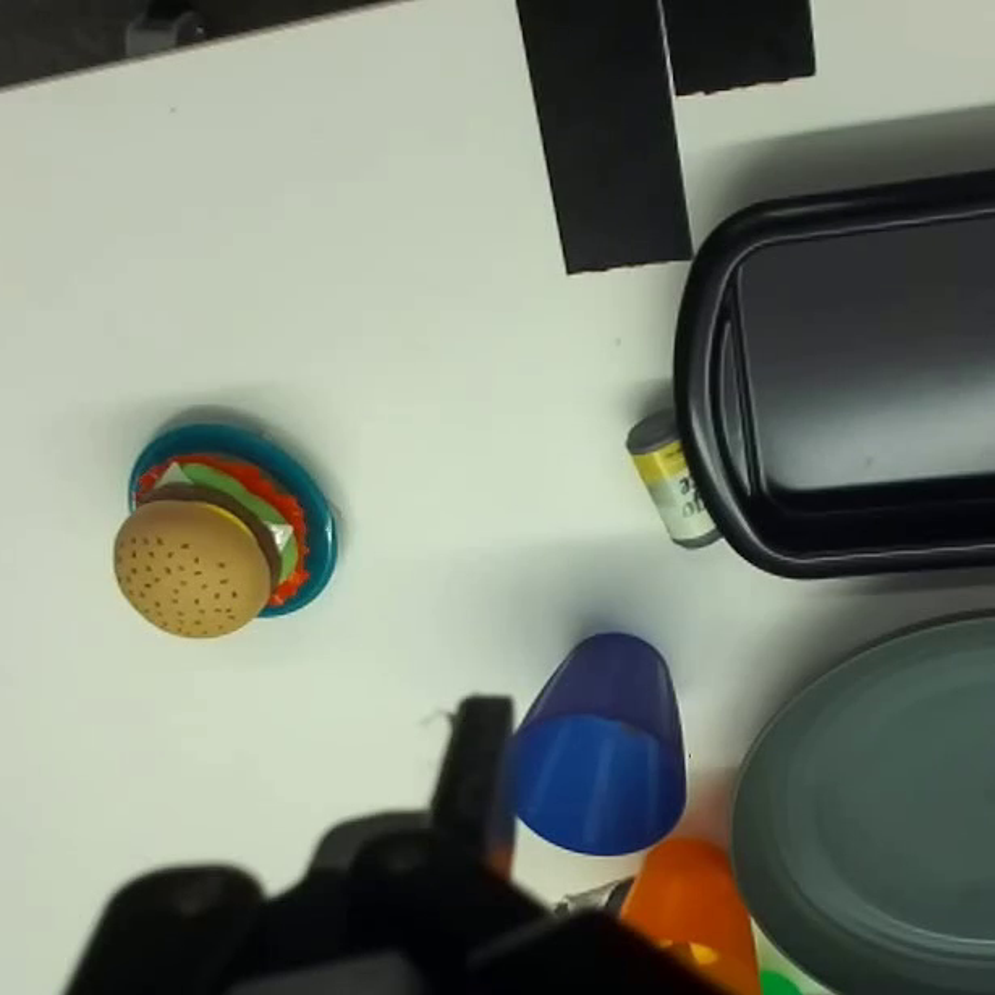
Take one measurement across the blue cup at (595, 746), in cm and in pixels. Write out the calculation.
Physical size ≈ 9.5 cm
Edge pixels: (584, 641), (608, 855)
Apparent size = √((608 - 584)² + (855 - 641)²) = 215 px
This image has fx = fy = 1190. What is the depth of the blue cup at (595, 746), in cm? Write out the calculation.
Distance = focal length × physical size / apparent size = 1190 × 9.5 / 215 = 52.6 cm
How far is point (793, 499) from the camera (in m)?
0.507
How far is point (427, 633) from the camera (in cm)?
57.0
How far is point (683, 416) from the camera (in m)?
0.464
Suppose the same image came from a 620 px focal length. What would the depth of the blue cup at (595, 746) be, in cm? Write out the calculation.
Distance = focal length × physical size / apparent size = 620 × 9.5 / 215 = 27.4 cm
